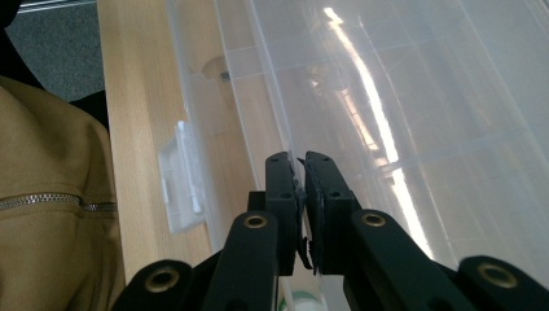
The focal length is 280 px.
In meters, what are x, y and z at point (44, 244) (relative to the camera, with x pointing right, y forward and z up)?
(-0.177, 0.216, -0.069)

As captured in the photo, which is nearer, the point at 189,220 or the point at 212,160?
the point at 189,220

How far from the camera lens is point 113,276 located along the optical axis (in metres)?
0.27

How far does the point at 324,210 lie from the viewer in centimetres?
7.9

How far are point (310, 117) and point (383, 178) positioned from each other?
0.08 meters

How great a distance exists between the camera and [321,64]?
9.43 inches

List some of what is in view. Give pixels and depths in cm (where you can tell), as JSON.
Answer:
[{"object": "tan sleeve", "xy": [45, 195], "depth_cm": 22.6}, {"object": "latch", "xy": [181, 182]}, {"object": "box", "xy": [390, 97], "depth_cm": 24.3}, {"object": "table", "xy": [139, 97], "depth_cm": 30.0}]

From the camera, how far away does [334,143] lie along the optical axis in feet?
0.78

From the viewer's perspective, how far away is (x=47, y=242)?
0.22 meters

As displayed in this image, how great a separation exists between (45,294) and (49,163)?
102mm

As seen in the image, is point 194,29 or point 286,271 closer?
point 286,271

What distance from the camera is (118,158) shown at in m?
0.28

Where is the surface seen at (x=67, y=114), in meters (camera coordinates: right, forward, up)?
(-0.214, 0.291, 0.042)

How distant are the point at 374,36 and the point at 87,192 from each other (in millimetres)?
311

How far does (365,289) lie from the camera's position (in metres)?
0.07

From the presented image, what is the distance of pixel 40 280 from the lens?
20.7 centimetres

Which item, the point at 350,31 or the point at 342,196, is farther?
the point at 350,31

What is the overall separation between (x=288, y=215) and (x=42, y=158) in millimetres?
251
